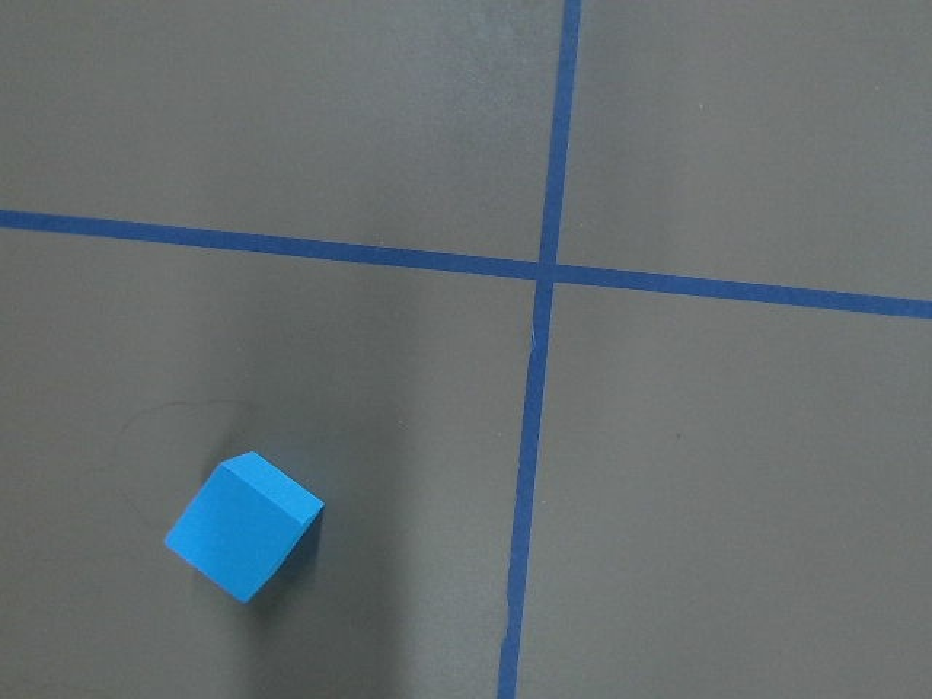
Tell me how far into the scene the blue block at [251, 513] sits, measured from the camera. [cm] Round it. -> 32 cm
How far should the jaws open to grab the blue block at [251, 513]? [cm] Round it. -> 5 cm
